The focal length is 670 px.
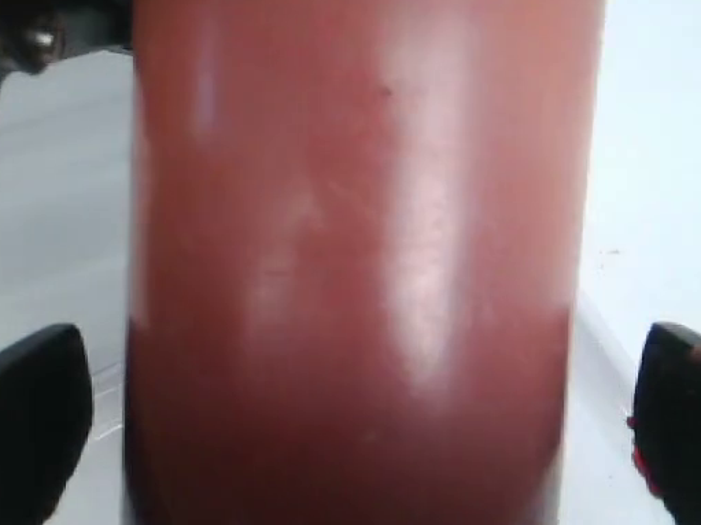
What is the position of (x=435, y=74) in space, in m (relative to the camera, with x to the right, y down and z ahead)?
(0.009, -0.020, 0.070)

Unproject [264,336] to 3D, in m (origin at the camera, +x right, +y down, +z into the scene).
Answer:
(-0.009, 0.008, 0.074)

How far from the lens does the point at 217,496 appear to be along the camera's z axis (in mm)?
80

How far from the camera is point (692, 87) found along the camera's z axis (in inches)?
11.34

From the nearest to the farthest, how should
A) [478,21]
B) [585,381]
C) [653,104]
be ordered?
[478,21], [585,381], [653,104]

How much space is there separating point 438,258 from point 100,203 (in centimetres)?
19.8

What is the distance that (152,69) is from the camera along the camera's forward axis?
0.260ft

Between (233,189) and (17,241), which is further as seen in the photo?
(17,241)

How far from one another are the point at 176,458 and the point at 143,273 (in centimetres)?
2.3

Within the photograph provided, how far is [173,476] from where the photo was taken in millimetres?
83

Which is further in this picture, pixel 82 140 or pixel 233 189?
pixel 82 140

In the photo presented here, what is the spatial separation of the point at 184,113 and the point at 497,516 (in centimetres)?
5.9

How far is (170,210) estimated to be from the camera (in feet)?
0.258

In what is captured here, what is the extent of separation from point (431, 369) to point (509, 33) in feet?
0.123

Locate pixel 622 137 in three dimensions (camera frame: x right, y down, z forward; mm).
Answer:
(111, -51, 275)

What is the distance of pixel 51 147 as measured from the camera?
0.249 meters

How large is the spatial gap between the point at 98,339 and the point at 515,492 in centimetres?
17.7

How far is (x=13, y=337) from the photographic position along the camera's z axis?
225mm

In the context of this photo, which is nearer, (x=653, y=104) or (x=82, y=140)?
(x=82, y=140)

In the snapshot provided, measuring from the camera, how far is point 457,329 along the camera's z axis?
0.076m

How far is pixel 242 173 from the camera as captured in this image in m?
0.073

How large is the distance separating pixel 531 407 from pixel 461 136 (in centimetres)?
3.4

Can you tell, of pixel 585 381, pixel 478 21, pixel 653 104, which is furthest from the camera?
pixel 653 104
